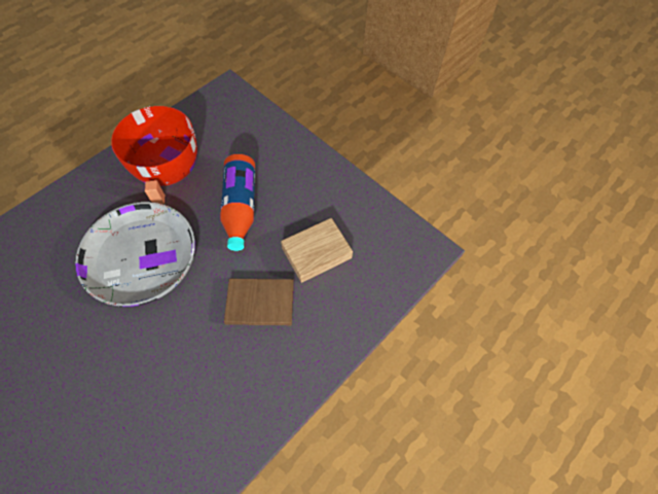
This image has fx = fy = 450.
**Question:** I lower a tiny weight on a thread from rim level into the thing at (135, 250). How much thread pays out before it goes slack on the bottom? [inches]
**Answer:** 0.9

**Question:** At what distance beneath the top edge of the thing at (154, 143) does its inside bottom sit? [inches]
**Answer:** 3.1

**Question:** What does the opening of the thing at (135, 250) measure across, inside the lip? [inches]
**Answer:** 8.4

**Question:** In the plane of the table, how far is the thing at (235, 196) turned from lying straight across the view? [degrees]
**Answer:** 87

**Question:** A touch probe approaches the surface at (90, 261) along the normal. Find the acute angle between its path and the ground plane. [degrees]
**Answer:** 66

